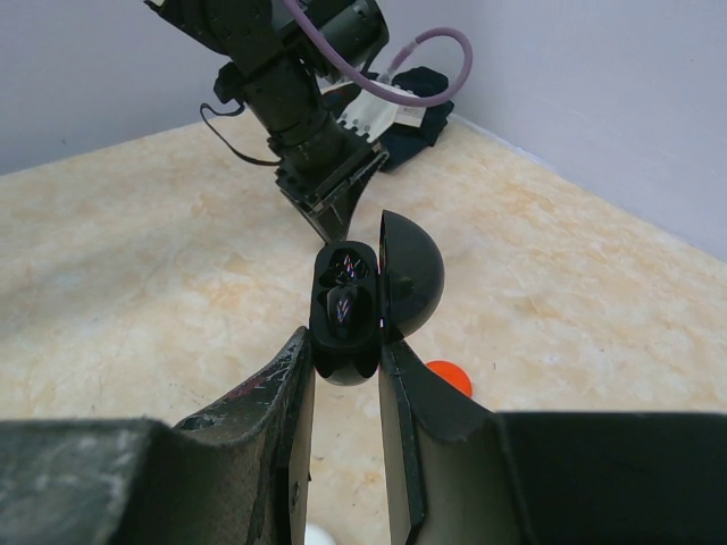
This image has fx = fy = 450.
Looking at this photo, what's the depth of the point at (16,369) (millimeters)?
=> 370 millimeters
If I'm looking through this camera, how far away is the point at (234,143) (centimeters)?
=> 65.5 centimeters
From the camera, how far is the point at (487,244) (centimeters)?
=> 52.3 centimeters
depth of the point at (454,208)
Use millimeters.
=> 569 millimeters
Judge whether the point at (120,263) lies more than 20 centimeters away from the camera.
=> Yes
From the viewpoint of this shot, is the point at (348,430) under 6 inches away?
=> No
